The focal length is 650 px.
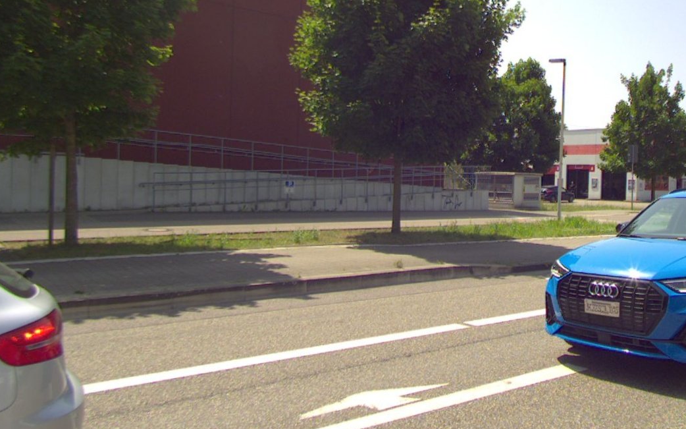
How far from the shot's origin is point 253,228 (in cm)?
1824

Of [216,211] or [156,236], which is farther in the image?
[216,211]

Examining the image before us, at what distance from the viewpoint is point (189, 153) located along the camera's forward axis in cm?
2596

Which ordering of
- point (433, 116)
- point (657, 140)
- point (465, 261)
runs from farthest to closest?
point (657, 140) > point (433, 116) > point (465, 261)

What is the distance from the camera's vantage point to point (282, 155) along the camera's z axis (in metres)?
26.2

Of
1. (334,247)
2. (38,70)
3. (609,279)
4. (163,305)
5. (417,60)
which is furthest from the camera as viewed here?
(417,60)

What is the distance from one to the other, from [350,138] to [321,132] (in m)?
0.81

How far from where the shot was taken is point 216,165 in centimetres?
2649

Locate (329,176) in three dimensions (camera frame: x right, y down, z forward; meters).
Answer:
(-0.54, -1.62, 29.24)

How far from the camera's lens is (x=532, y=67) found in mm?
40771

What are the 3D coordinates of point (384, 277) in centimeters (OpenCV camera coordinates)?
(71, 100, 1086)

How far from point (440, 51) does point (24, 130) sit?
8.32 metres

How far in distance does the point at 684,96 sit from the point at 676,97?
0.49 metres

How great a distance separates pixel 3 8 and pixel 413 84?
7.72 metres

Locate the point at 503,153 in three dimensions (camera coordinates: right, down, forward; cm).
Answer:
(983, -354, 3885)

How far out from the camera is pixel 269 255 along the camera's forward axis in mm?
12374

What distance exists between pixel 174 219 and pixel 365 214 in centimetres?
698

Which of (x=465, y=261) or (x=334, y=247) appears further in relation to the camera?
(x=334, y=247)

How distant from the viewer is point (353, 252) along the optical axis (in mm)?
12853

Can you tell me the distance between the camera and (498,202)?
106 ft

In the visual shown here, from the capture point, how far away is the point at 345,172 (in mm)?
29635

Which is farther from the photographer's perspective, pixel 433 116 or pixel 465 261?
pixel 433 116

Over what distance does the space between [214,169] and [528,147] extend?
67.6 feet
